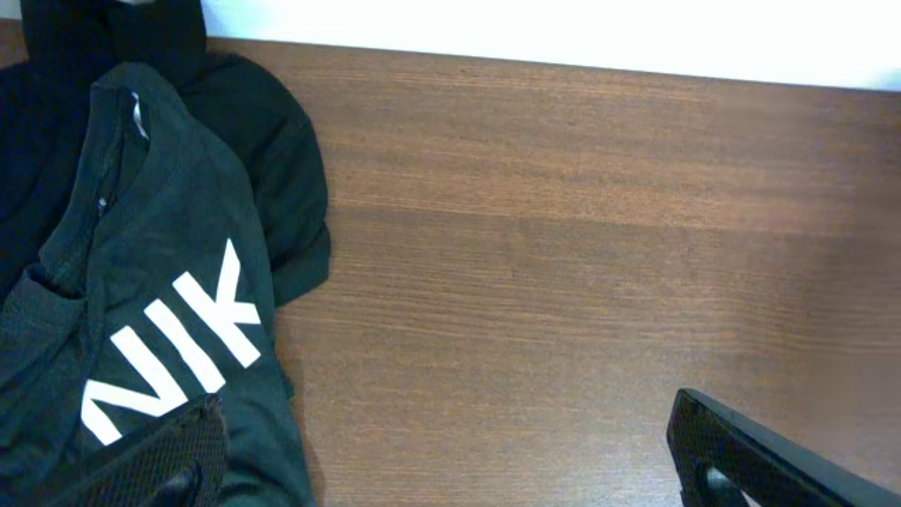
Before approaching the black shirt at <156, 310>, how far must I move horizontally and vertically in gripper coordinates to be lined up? left 22.1 centimeters, then down 11.6 centimeters
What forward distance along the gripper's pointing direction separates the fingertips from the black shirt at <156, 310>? about 21.6 centimeters
